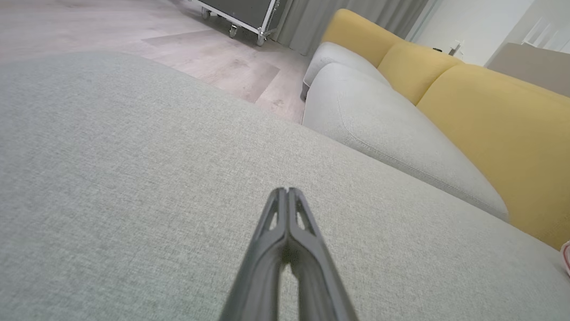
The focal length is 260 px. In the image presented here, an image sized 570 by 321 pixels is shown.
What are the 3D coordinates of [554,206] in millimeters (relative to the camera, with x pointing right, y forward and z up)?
(703, 647, -120)

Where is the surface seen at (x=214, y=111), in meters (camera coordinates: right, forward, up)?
(-0.086, 0.322, 0.059)

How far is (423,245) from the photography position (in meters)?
0.260

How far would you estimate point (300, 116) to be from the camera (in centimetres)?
158.1

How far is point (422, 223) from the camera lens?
297 mm

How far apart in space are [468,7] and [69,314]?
289.4cm

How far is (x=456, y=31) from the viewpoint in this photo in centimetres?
217.3

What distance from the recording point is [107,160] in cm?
18.8

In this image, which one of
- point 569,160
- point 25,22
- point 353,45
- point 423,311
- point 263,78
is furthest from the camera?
point 353,45

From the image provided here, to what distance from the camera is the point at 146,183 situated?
184 mm

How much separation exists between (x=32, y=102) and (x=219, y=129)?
0.516 feet

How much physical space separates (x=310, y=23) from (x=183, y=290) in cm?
364.9

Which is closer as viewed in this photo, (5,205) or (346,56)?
(5,205)

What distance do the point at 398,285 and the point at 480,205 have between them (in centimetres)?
62.5

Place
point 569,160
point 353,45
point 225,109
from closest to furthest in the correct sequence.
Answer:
point 225,109
point 569,160
point 353,45

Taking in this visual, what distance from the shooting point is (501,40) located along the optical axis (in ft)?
5.205

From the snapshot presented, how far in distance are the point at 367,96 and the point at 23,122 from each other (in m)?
0.916

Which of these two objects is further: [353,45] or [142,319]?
[353,45]

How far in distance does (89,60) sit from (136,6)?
2.100 metres

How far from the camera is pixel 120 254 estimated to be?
139 mm

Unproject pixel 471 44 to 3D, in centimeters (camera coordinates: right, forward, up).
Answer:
(134.1, 189.2, 83.6)

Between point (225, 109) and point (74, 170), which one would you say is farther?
point (225, 109)

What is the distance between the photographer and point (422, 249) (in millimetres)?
253
